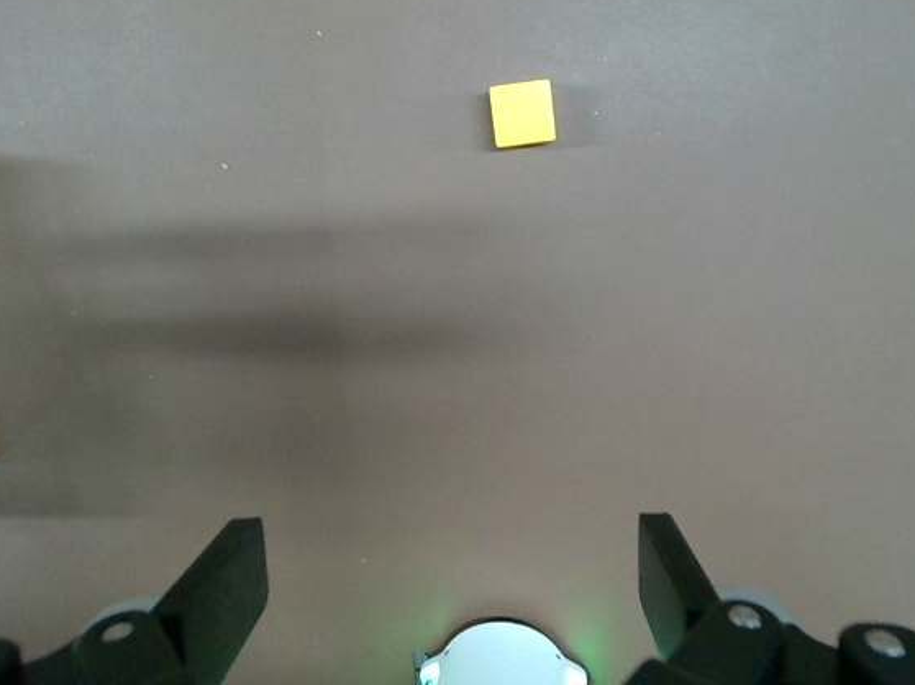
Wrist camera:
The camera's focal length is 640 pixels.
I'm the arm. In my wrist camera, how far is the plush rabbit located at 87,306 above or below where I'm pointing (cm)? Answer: not visible
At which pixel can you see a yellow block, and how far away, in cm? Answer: 522,113, 52.5cm
